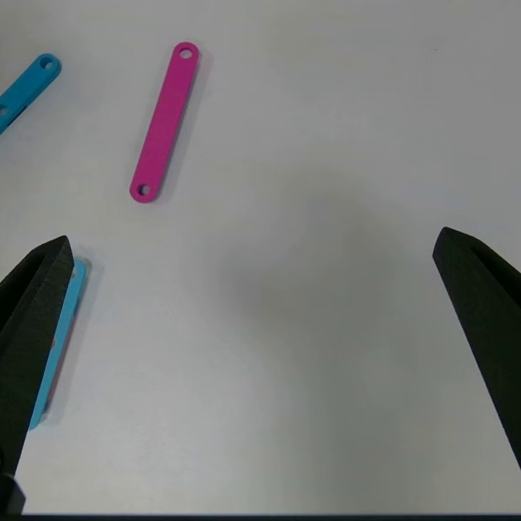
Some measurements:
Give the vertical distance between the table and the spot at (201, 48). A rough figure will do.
Roughly 0 inches
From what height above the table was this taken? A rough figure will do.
Roughly 13 inches
